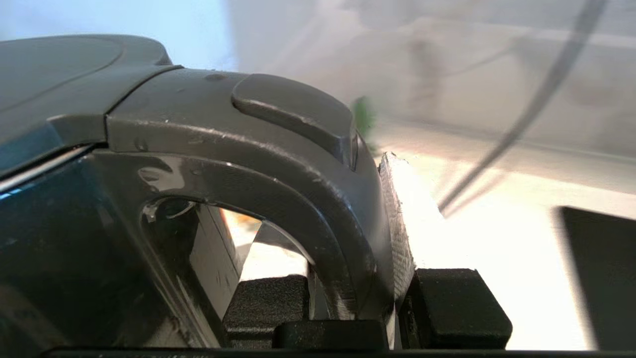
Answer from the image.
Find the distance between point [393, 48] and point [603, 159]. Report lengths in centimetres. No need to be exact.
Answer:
Roughly 30 cm
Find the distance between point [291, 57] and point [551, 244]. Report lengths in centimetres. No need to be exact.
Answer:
Roughly 39 cm
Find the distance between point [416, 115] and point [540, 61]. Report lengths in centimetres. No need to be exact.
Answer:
Roughly 14 cm
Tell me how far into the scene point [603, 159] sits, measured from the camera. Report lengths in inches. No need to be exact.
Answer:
Roughly 16 in
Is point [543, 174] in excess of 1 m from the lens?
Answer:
No
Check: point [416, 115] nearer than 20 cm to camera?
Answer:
No
